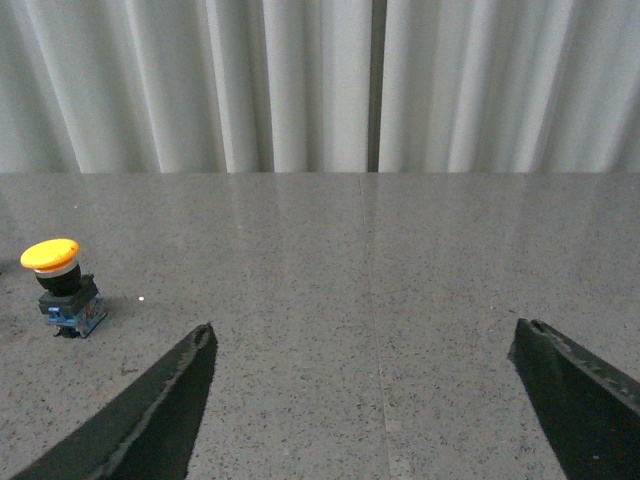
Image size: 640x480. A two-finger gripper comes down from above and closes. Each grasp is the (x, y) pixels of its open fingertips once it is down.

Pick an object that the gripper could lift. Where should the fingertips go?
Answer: [[17, 296], [102, 268]]

